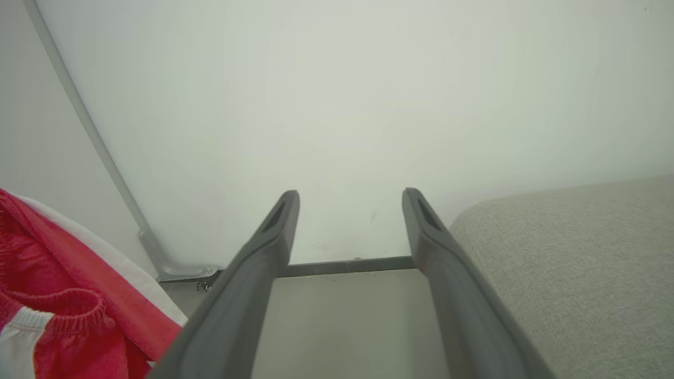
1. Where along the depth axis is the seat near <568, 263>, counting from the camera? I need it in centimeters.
26.4
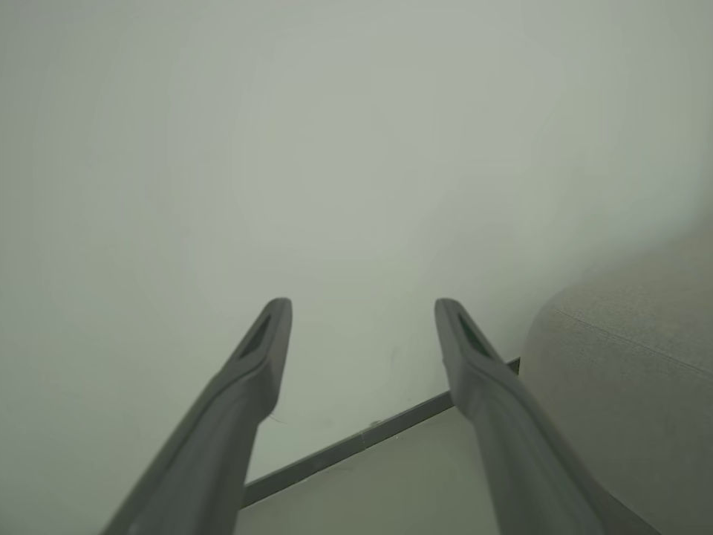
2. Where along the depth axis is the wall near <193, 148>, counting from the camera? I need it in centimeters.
53.0
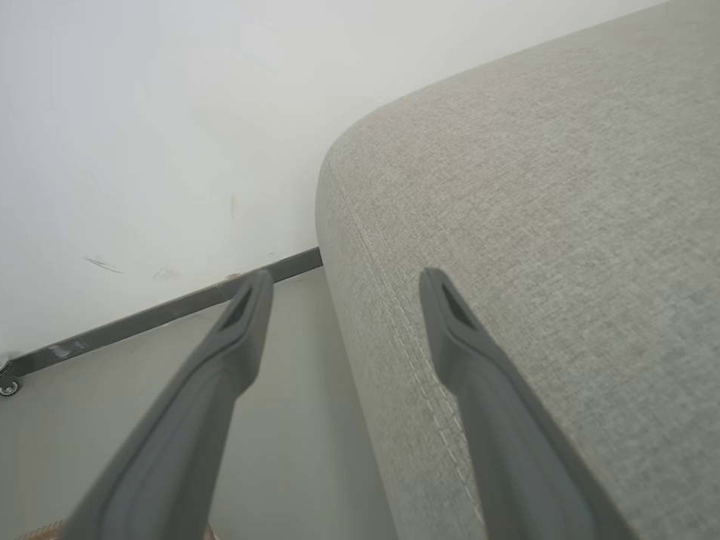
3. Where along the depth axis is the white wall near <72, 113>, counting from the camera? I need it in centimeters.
48.3
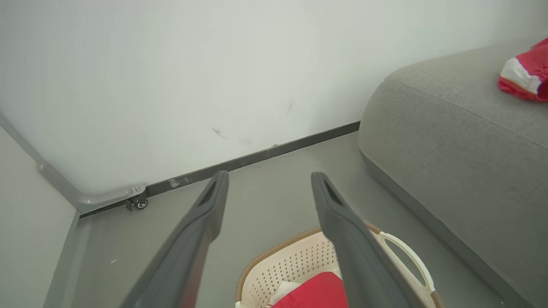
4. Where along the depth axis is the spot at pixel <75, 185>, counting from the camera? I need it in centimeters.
63.3
